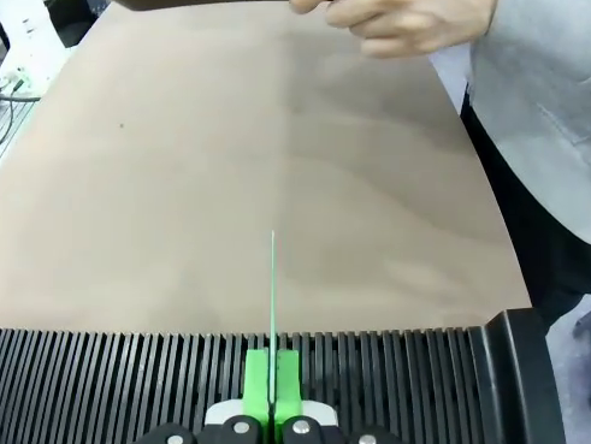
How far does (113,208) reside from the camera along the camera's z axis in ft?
1.370

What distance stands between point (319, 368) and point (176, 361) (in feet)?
0.335

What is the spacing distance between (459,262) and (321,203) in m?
0.136

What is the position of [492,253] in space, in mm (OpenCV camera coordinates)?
(176, 25, 355)

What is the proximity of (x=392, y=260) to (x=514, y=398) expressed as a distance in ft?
0.510

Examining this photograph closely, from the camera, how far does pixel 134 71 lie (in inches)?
23.63

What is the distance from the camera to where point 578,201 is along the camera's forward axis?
0.361 m

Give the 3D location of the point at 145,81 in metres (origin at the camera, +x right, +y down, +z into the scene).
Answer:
(-0.214, -0.208, 0.577)

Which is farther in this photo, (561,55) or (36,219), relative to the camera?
(36,219)

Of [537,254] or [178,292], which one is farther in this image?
[537,254]

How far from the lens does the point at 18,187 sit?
1.501 feet

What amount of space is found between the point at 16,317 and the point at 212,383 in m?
0.217

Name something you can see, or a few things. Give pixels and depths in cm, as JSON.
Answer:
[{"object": "rack", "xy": [60, 418], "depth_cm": 25.8}]

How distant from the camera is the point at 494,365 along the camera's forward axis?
26.6 cm

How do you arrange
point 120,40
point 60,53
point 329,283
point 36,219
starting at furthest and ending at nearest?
point 60,53 > point 120,40 > point 36,219 > point 329,283

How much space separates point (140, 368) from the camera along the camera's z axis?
0.933ft

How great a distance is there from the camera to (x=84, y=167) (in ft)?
1.525

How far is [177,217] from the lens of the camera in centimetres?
40.3
